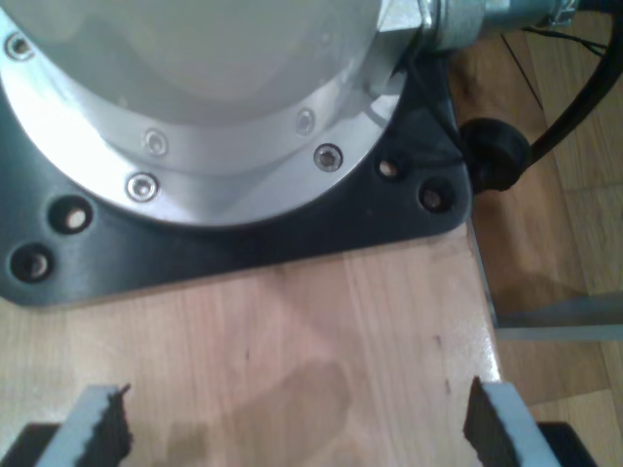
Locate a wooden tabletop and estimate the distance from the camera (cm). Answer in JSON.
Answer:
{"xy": [321, 330], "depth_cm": 18.7}

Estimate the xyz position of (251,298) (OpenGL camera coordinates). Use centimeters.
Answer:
(-1.9, -1.9, -18.5)

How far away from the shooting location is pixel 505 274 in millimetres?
1078

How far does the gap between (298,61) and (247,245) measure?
0.271ft

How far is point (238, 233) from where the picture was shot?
166 millimetres

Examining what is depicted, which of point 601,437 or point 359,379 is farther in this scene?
point 601,437

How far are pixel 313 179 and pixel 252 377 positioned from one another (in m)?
0.064

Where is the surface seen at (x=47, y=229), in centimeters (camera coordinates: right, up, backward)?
(-7.8, 0.3, -17.6)

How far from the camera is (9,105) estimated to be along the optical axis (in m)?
0.173

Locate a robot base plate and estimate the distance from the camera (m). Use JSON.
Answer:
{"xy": [243, 233], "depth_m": 0.166}

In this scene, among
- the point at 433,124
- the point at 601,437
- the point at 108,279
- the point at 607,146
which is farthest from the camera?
the point at 607,146

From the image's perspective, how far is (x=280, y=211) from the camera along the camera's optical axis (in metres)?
0.166

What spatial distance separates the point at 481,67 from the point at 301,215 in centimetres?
106.4

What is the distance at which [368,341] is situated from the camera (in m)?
0.188

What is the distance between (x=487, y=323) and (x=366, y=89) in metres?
0.103

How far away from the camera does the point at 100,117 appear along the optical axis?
0.351 ft

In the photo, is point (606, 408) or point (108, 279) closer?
point (108, 279)

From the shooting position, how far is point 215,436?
178mm

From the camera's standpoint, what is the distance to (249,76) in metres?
0.088
